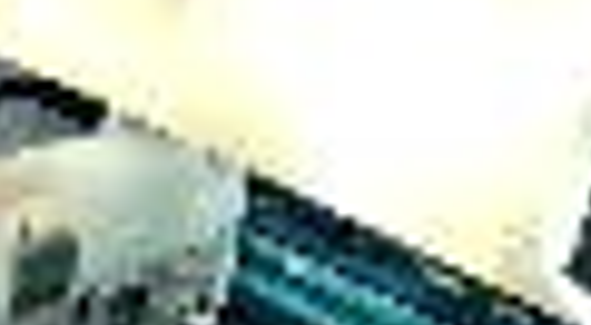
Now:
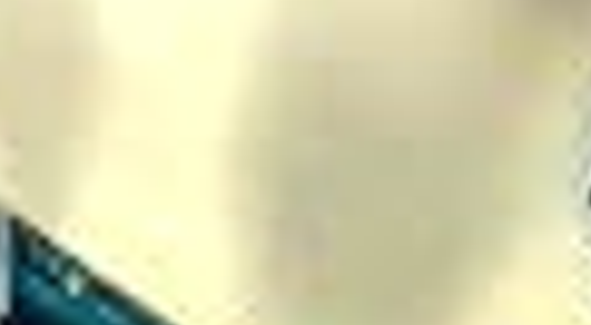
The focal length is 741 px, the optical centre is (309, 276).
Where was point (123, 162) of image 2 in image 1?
[385, 122]
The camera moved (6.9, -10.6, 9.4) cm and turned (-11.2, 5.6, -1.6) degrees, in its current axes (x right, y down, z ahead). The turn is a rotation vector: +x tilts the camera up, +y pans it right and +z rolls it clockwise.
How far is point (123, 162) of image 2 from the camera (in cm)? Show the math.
Match in image 1: (385, 122)
Lens distortion: small
Corrected for the turn = (385, 122) rotated by (11.2, -5.6, 1.6) degrees = (321, -35)
Disparity in x = 321 - 123 = 198 px
Pixels from centre = 321 - 309 = 12 px
Depth = (focal length × move right - pixels from centre × move ahead) / disparity = (741 × 6.9 - 12 × 9.4) / 198 = (5112.9 - 112.8) / 198 = 5000.1 / 198 = 25.3 cm
